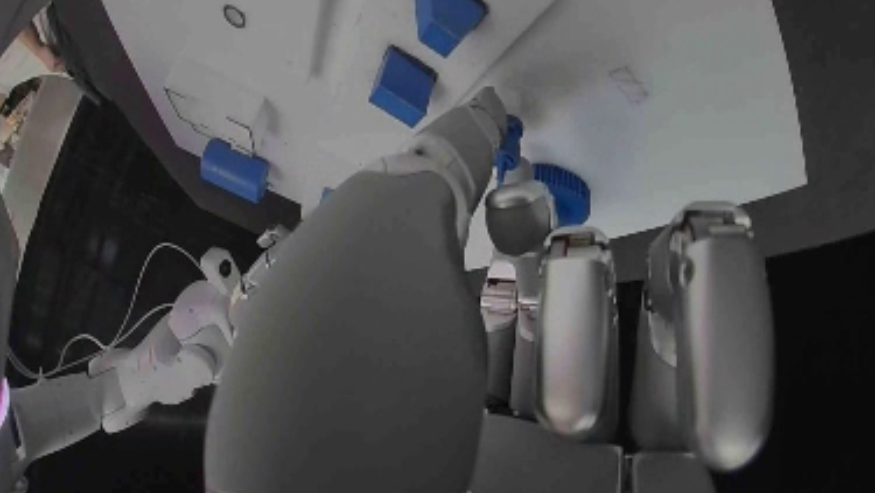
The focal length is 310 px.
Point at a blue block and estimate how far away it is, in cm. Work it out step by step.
Position in the image: (402, 87)
Opposite edges: (376, 77), (431, 97)
Span in the image = sqrt((431 - 376)^2 + (97 - 77)^2) = 59 px
Physical span ≈ 2.2 cm
Distance from the camera = focal length * physical span / span in the image = 310 * 2.2 / 59 = 11.6 cm
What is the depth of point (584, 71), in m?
0.111
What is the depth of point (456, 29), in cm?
8.4
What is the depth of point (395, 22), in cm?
10.3
